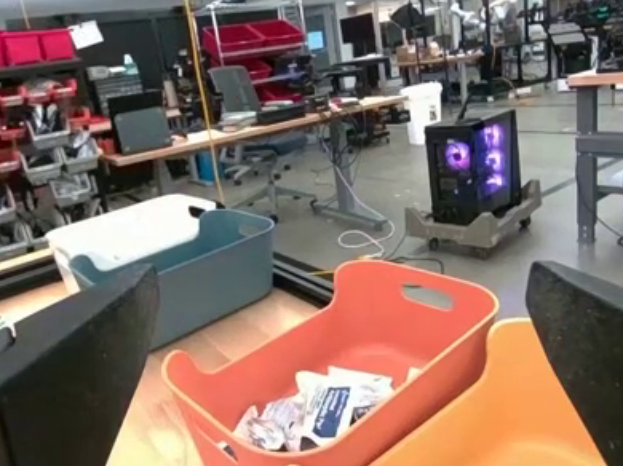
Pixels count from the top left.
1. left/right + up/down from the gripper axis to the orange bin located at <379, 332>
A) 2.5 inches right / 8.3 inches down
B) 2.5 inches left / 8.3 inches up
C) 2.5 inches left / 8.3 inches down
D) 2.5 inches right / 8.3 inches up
A) 2.5 inches right / 8.3 inches down
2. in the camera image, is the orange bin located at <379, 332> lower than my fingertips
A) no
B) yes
B) yes
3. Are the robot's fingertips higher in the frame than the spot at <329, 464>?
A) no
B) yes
B) yes
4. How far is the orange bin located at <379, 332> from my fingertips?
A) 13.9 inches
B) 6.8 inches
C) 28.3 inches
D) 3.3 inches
A) 13.9 inches
